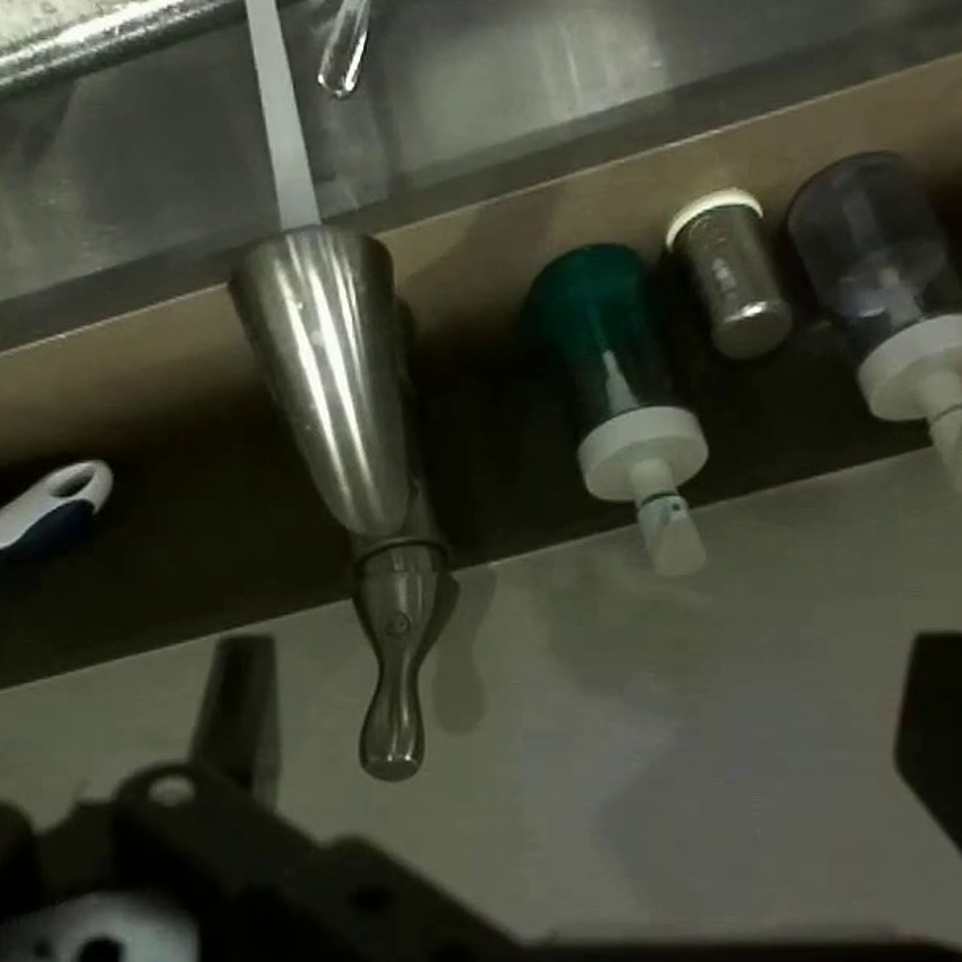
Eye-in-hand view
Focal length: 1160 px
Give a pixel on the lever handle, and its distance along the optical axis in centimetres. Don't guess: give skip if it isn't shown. (395, 672), 48.2 centimeters
